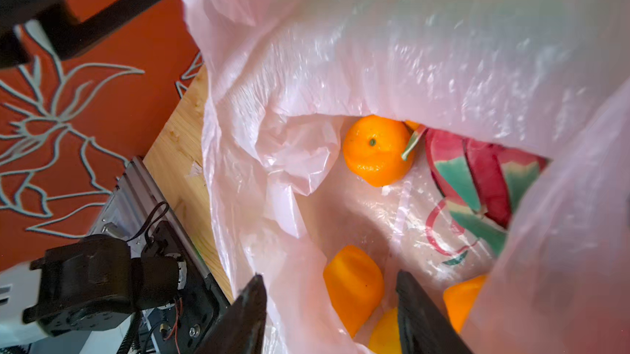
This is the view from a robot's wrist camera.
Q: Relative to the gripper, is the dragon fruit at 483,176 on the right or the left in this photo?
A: right
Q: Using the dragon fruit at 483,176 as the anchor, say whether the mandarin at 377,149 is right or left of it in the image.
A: left
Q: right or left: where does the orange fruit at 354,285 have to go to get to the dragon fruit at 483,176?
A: right
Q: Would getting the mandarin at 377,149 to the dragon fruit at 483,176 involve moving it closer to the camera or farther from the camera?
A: closer
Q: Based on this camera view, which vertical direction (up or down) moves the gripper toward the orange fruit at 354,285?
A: down
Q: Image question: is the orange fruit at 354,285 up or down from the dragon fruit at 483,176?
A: down
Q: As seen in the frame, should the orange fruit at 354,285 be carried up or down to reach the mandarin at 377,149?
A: up
